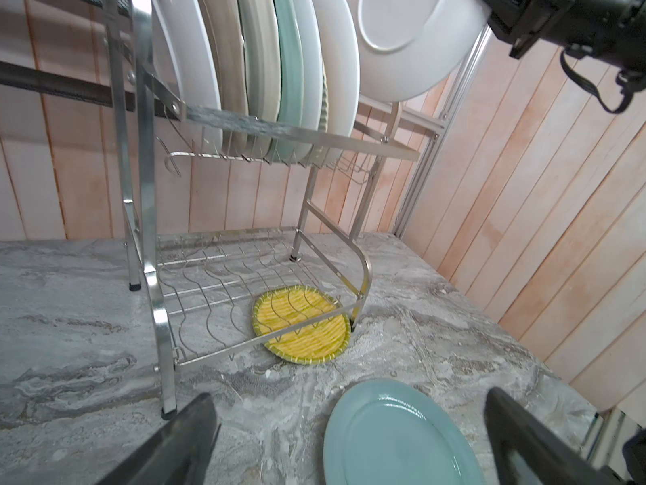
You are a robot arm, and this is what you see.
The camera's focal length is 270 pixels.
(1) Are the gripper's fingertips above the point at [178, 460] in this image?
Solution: Yes.
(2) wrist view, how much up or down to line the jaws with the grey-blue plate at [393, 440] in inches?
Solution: 12.2 inches down.
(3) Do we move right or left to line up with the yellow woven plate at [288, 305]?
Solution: Left.
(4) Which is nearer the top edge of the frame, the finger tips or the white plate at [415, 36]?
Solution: The white plate at [415, 36].
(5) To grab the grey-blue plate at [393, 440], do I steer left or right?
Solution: Right.
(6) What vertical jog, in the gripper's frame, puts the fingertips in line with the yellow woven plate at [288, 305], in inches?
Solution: 9.0 inches down.
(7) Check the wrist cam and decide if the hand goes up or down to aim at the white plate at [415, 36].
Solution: Up.
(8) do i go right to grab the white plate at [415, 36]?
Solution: Yes.
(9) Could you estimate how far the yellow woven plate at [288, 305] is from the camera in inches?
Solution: About 20.2 inches.
